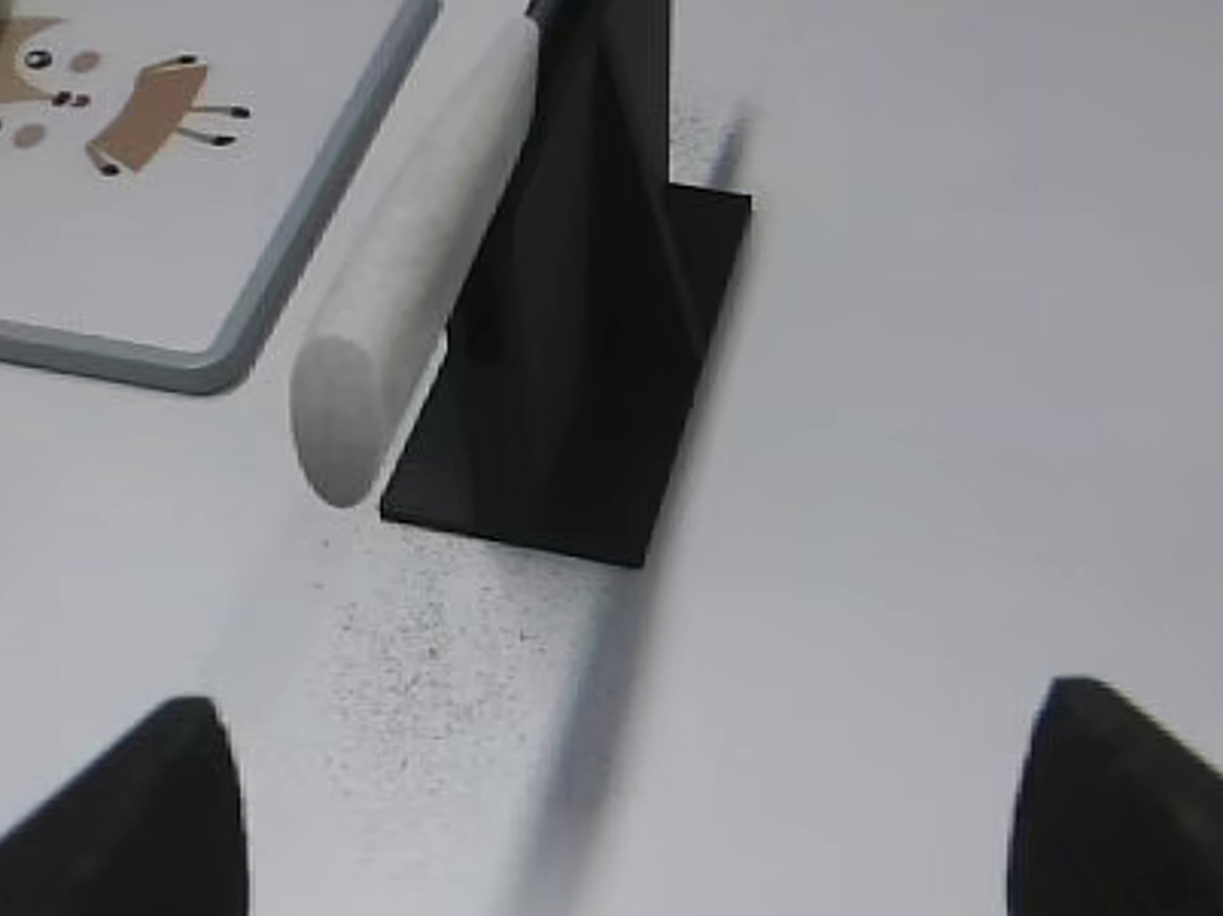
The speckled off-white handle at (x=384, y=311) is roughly 22mm across.
